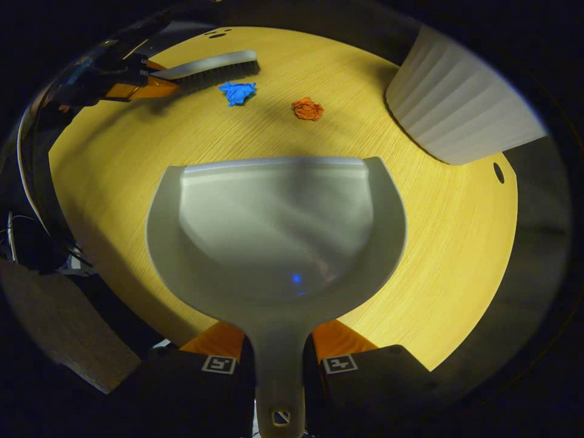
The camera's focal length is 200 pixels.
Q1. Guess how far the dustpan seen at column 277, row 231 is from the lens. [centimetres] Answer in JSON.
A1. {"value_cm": 16.6}

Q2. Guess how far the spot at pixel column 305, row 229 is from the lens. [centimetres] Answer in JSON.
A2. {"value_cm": 16.7}

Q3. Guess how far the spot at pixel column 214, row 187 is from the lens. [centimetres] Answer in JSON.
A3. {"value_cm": 17.0}

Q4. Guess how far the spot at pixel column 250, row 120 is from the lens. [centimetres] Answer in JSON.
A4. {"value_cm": 20.9}

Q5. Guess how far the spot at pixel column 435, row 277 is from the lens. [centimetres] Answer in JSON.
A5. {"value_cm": 19.7}

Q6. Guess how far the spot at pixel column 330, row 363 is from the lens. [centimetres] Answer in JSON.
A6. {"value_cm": 6.2}

